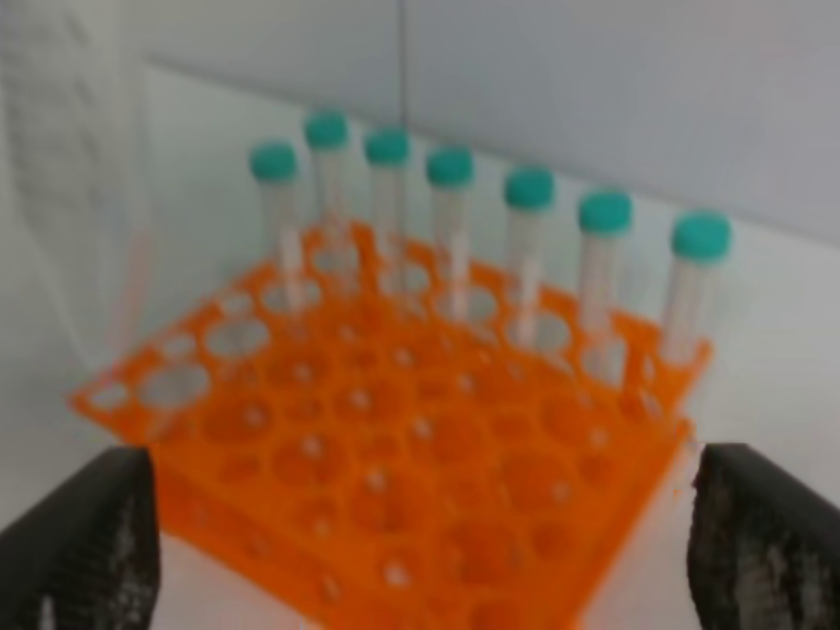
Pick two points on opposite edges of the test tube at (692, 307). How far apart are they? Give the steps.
Real span ≈ 6.3 cm
Edges: (686, 363), (704, 210)
Apparent span = √((704 - 686)² + (363 - 210)²) = 154 px
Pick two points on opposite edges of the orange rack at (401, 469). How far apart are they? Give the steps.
Real span ≈ 21.4 cm
Edges: (137, 350), (632, 525)
Apparent span = √((632 - 137)² + (525 - 350)²) = 525 px
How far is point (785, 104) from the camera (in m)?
0.477
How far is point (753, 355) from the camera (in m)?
0.454
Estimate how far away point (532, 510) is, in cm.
31.7
